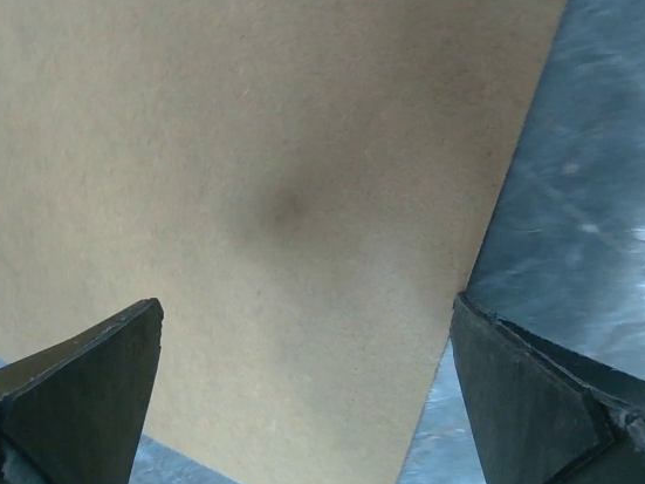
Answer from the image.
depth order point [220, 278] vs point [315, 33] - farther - Point [220, 278].
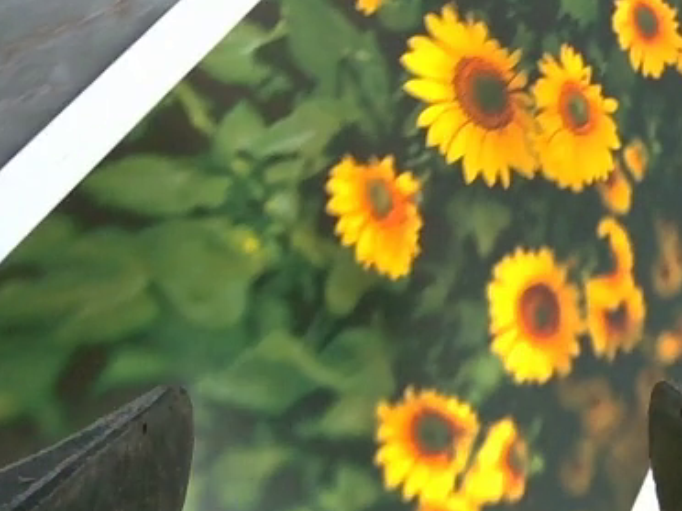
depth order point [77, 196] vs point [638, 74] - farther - Point [638, 74].
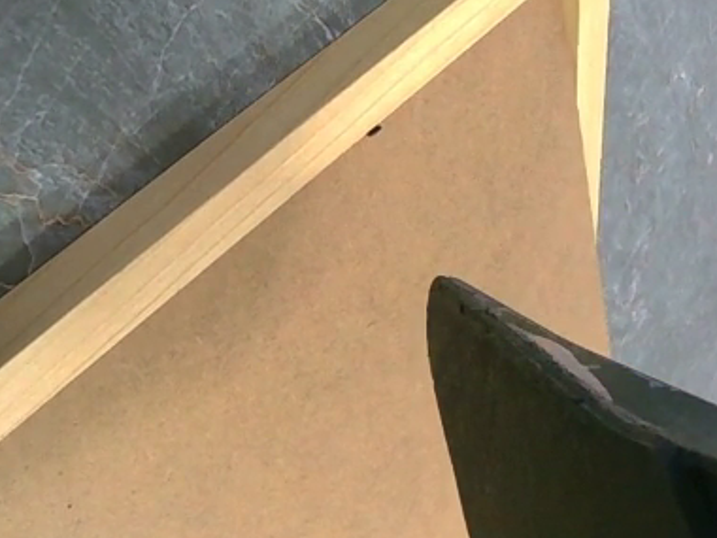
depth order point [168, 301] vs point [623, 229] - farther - Point [623, 229].
